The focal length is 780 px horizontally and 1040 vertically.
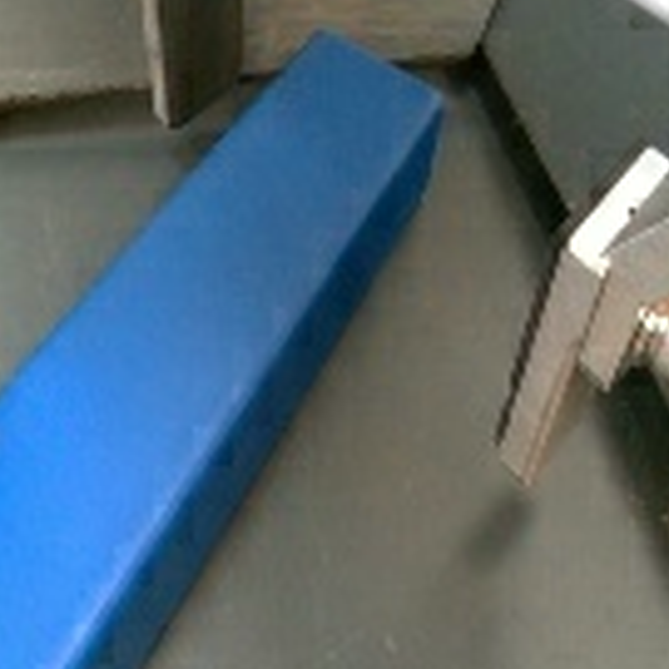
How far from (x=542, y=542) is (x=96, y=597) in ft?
0.257

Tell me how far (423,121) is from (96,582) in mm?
98

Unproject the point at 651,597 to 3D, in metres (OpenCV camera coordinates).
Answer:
(0.055, 0.034, 0.135)

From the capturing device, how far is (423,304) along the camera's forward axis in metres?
0.164

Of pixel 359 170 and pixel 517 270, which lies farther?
pixel 517 270

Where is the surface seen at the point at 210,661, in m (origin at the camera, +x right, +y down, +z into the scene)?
(-0.019, 0.038, 0.117)

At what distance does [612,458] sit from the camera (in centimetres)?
15.0

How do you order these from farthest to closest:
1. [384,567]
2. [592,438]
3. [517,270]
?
1. [517,270]
2. [592,438]
3. [384,567]

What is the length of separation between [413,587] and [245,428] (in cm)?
3.5

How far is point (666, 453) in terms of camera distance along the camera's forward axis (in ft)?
0.498

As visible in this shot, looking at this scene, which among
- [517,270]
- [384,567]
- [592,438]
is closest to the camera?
[384,567]

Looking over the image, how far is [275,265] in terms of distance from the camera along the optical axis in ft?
0.439

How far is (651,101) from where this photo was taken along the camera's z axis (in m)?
0.167

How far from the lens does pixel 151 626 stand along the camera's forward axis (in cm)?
11.2

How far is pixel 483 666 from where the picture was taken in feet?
0.405

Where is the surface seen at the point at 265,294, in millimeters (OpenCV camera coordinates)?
(-12, -5, 130)

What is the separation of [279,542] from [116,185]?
2.95 inches

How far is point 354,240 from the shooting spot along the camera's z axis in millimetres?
142

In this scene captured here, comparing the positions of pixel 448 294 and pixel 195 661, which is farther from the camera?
pixel 448 294

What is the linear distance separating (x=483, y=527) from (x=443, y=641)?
0.063 ft

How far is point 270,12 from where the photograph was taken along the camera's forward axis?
7.17 inches

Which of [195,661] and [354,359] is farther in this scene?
[354,359]

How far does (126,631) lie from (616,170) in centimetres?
8.7
